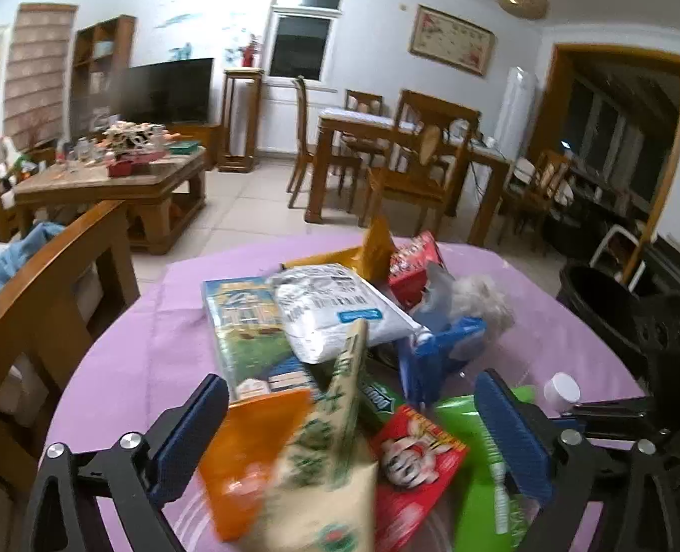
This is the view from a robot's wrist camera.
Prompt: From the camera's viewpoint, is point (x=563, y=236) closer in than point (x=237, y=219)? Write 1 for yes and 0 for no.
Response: 0

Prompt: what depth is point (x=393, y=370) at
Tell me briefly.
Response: About 0.23 m.

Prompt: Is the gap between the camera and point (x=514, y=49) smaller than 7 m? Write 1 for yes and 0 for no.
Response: 1

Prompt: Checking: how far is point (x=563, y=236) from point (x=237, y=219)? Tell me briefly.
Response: Around 3.22 m.

